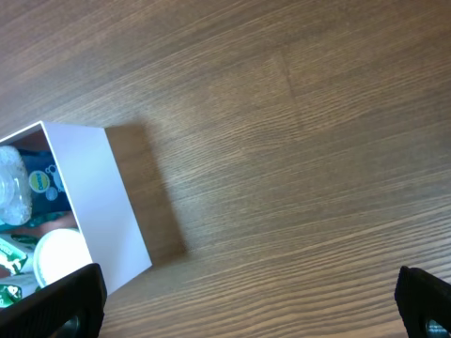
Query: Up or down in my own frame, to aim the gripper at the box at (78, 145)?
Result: down
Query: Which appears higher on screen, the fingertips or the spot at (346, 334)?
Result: the fingertips
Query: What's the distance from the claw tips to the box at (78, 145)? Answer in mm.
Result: 321
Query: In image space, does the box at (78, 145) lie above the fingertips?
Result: yes
